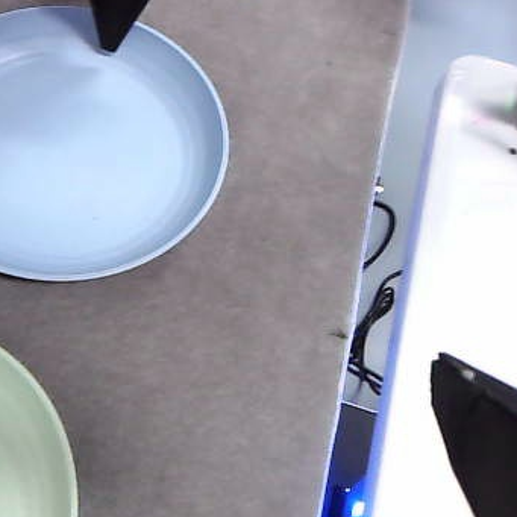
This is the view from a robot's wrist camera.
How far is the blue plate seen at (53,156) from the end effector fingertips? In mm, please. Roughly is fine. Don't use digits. three hundred twenty-four millimetres
